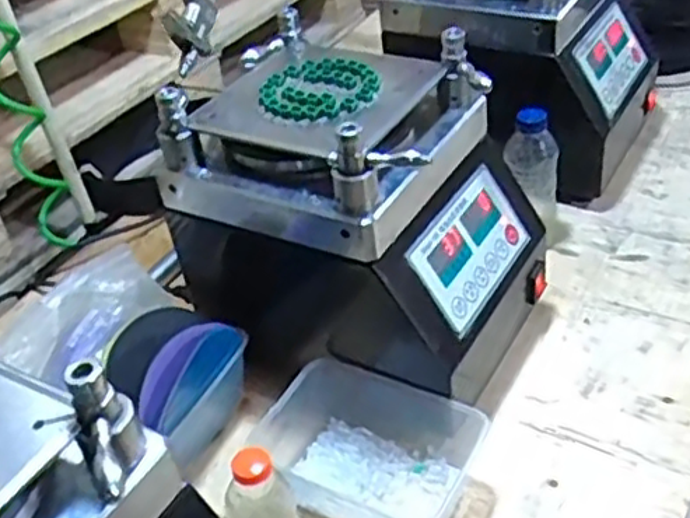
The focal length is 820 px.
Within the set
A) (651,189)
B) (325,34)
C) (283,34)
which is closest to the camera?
(283,34)

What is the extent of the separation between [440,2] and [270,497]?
0.589 meters

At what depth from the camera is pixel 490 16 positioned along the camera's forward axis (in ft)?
2.964

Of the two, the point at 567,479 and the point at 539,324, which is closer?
the point at 567,479

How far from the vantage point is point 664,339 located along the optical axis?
2.643ft

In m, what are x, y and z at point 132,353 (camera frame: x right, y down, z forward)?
(-0.182, 0.081, 0.709)

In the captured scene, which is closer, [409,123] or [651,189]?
[409,123]

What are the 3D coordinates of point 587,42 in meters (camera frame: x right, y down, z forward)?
(0.271, -0.241, 0.904)

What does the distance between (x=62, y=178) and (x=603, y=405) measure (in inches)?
27.39

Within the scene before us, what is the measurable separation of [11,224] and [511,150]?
0.698 m

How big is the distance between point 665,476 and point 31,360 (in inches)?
21.34

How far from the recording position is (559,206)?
3.145 feet

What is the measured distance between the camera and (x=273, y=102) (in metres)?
0.678

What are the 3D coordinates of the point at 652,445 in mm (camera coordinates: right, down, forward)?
(270, 164, 708)

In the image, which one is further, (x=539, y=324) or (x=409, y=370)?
(x=539, y=324)

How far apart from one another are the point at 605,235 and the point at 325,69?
1.355 ft

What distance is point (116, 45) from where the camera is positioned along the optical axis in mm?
1252

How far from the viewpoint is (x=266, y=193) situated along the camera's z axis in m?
0.652

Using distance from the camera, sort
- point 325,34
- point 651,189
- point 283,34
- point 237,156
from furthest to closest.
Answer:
point 325,34, point 651,189, point 283,34, point 237,156

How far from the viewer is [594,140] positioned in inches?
35.53

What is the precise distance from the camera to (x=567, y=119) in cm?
87.9

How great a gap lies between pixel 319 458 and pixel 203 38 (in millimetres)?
390

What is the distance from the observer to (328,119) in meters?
0.649
